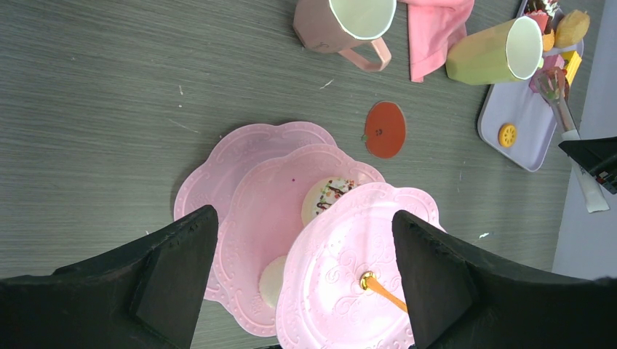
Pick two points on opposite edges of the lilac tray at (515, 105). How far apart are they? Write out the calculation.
True size ≈ 14.4 cm
Opposite edges: (505, 156), (529, 89)
Size in pixels = √((529 - 505)² + (156 - 89)²) = 71 px
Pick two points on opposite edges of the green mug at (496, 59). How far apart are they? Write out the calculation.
True size ≈ 7.8 cm
Opposite edges: (486, 30), (505, 82)
Size in pixels = √((505 - 486)² + (82 - 30)²) = 55 px
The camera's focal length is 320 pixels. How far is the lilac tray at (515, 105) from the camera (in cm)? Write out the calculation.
Depth = focal length · true size / size in pixels = 320 · 14.4 / 71 = 64.9 cm
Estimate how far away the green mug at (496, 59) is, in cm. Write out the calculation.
Depth = focal length · true size / size in pixels = 320 · 7.8 / 55 = 45.4 cm
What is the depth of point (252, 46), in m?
0.380
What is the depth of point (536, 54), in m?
0.442
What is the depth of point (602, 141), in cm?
47.5
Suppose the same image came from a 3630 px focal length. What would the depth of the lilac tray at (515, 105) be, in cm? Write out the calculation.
Depth = focal length · true size / size in pixels = 3630 · 14.4 / 71 = 736.2 cm
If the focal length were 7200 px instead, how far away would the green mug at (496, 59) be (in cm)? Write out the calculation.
Depth = focal length · true size / size in pixels = 7200 · 7.8 / 55 = 1021.1 cm
